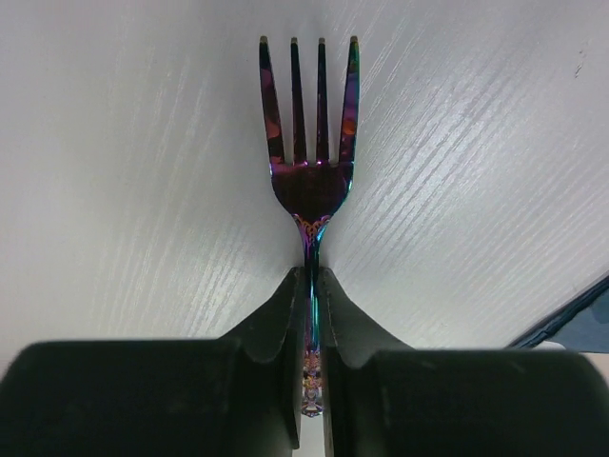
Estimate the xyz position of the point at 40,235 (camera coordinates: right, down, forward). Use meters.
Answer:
(-0.100, 0.002, 0.136)

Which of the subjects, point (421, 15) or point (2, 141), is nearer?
point (421, 15)

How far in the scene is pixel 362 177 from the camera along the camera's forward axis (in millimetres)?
117

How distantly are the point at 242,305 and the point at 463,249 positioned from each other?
0.09m

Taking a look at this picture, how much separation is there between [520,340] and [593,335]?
30 mm

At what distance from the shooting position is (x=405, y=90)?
0.330ft

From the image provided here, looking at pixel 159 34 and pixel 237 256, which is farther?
pixel 237 256

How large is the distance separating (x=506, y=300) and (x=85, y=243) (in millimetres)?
166

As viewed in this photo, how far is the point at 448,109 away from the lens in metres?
0.10

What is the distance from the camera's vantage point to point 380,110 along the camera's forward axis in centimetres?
10.4

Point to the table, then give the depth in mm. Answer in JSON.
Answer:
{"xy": [143, 190], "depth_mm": 123}

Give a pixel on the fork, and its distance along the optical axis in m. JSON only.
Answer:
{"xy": [312, 190], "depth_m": 0.113}

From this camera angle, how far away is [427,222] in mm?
127

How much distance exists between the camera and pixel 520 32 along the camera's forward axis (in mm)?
91

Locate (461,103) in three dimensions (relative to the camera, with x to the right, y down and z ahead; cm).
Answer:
(4.2, -3.5, 10.2)

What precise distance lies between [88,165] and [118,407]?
10.8 centimetres

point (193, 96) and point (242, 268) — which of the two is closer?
point (193, 96)

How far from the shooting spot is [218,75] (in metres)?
0.10

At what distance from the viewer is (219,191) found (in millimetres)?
122
